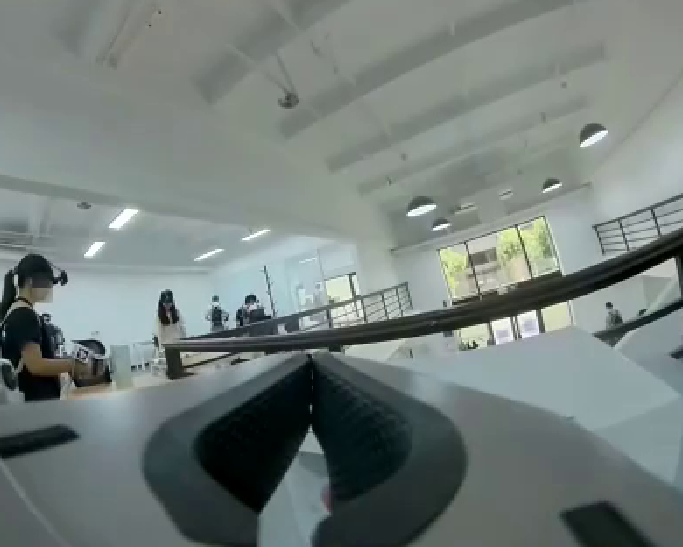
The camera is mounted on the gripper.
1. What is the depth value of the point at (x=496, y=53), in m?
Around 2.598 meters.
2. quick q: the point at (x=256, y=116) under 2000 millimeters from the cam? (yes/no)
No.
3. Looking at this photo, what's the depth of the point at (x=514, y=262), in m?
The point at (x=514, y=262) sits about 5.231 meters away.
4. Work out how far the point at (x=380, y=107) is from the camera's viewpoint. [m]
Approximately 3.482 meters.
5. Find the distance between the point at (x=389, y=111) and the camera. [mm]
3600 millimeters or so.
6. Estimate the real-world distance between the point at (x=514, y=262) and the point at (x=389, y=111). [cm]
About 404.5 centimeters.
